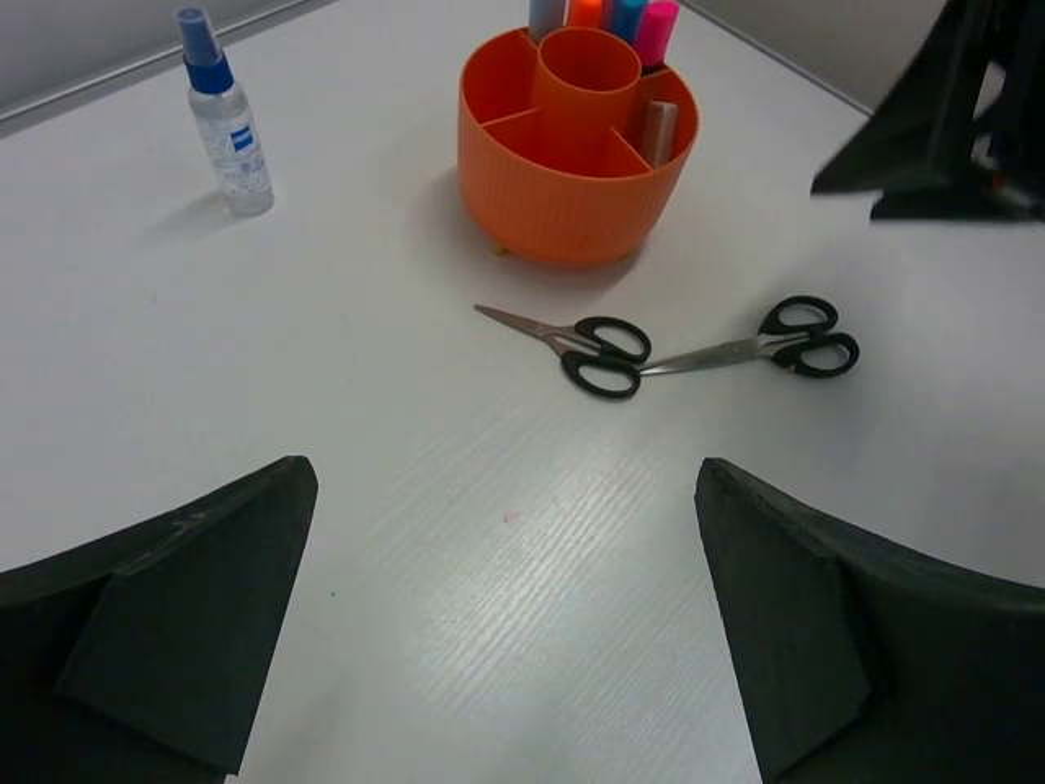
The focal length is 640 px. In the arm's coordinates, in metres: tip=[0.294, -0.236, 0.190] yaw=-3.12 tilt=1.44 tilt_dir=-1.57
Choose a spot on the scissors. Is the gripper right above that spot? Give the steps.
Scissors: at (578, 343)
Spot straight below the gripper: (468, 639)
Offset right in the picture ~ 0.062 m
Offset up in the picture ~ 0.182 m
Picture right, in the arm's axes = (cos(yaw), sin(yaw)) = (cos(-3.12), sin(-3.12)) = (-1.000, -0.022)
Picture up, in the arm's axes = (-sin(yaw), cos(yaw)) = (0.022, -1.000)
Move = offset right * picture right + offset up * picture up = 0.062 * (-1.000, -0.022) + 0.182 * (0.022, -1.000) = (-0.058, -0.183) m
Goal = tip + move = (0.294, -0.236) + (-0.058, -0.183) = (0.236, -0.419) m
Length of the move = sqrt((-0.058)**2 + (-0.183)**2) = 0.192 m
Lined up (within 0.02 m)? 0.192 >= 0.02, so no
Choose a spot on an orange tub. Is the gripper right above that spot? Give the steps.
Orange tub: at (557, 180)
Spot straight below the gripper: (468, 639)
Offset right in the picture ~ 0.036 m
Offset up in the picture ~ 0.227 m
Picture right, in the arm's axes = (cos(yaw), sin(yaw)) = (cos(-3.12), sin(-3.12)) = (-1.000, -0.022)
Picture up, in the arm's axes = (-sin(yaw), cos(yaw)) = (0.022, -1.000)
Move = offset right * picture right + offset up * picture up = 0.036 * (-1.000, -0.022) + 0.227 * (0.022, -1.000) = (-0.031, -0.228) m
Goal = tip + move = (0.294, -0.236) + (-0.031, -0.228) = (0.263, -0.464) m
Length of the move = sqrt((-0.031)**2 + (-0.228)**2) = 0.230 m
Lined up (within 0.02 m)? 0.230 >= 0.02, so no
